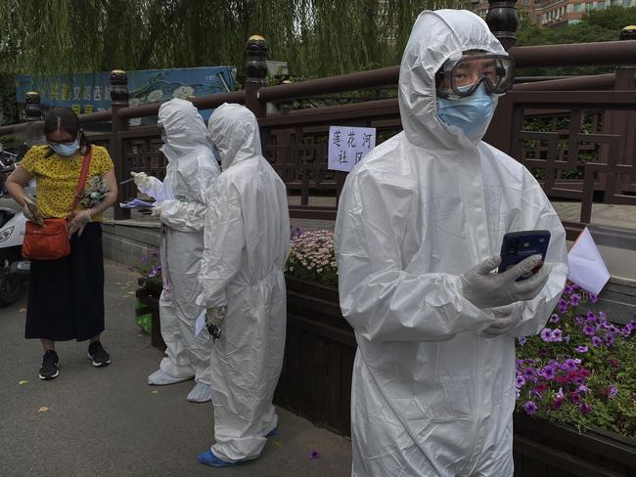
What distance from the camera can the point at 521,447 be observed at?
93.4 inches

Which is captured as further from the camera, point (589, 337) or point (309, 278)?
point (309, 278)

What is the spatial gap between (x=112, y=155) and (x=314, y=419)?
507cm

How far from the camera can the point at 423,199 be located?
1602mm

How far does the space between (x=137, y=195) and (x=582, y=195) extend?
5.90m

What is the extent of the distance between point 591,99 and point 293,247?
1979mm

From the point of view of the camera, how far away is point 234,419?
9.89 ft

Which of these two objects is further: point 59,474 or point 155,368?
point 155,368

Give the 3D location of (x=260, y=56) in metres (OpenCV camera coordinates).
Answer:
(-0.47, -1.51, 4.80)

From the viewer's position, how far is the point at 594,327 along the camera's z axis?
276 cm

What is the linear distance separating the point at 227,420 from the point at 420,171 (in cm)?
196

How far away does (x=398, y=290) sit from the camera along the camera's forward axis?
1.50 meters

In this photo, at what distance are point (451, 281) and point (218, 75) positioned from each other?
6846 millimetres

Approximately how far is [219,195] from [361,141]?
1.31 m

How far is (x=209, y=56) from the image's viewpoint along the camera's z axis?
34.0 feet

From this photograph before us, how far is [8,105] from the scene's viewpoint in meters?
14.8

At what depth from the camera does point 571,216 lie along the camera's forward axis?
507 centimetres

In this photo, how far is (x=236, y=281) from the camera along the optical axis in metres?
2.89

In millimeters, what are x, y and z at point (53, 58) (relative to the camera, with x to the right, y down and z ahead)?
(-4172, -2846, 9164)

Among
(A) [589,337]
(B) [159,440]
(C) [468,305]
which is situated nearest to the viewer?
(C) [468,305]

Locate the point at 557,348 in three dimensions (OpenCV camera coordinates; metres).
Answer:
(1.12, 0.52, 2.73)

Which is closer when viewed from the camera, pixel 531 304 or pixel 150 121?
pixel 531 304

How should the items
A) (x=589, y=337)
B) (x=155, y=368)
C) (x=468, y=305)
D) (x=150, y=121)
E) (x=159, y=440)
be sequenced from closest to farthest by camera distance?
(x=468, y=305) < (x=589, y=337) < (x=159, y=440) < (x=155, y=368) < (x=150, y=121)
